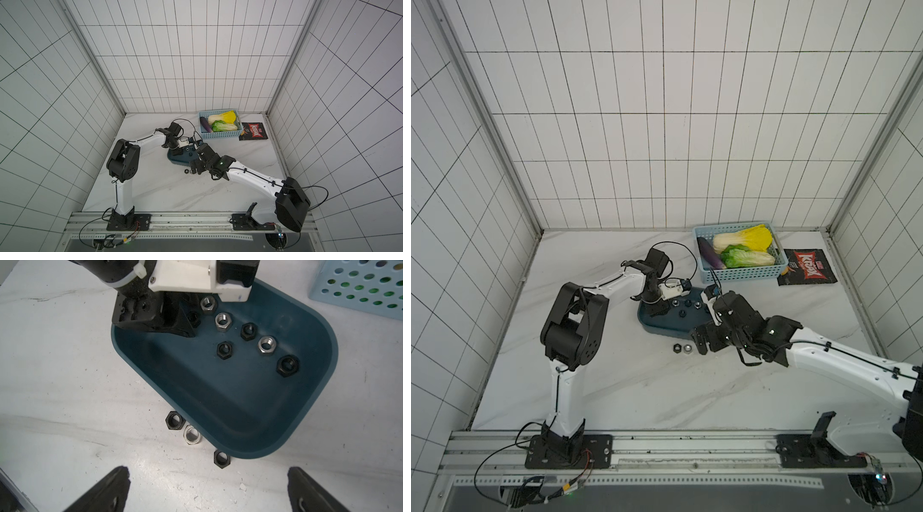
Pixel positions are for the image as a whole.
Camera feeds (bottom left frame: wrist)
need distance the spot at <215, 490> to the desktop near <197, 473>
Write numbers in words.
Answer: three centimetres
need distance the spot at <193, 433> to the spot at <55, 378>
Write numbers in words.
Answer: twenty-seven centimetres
need distance the spot at <65, 358> to the spot at <284, 316>
Write numbers in words.
Answer: thirty-six centimetres
need distance the spot at <318, 351> to the spot at <83, 328>
Write numbers in words.
Answer: thirty-eight centimetres
Please report the distance between the lens and the desktop near <197, 473>. Write numbers in words.
Answer: twenty-two centimetres
